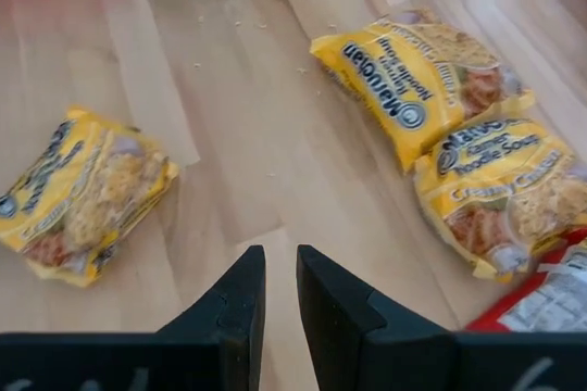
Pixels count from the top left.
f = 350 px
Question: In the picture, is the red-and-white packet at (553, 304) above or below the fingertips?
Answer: below

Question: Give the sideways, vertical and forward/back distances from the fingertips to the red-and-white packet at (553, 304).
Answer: right 18.3 cm, then down 8.7 cm, then forward 9.1 cm

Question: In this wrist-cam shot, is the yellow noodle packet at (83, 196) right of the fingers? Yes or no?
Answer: no

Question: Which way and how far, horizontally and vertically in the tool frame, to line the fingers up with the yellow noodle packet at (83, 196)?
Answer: left 13.1 cm, then down 3.1 cm

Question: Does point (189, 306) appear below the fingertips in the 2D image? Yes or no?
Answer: yes

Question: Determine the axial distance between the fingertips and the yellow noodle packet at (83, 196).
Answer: 14.2 cm

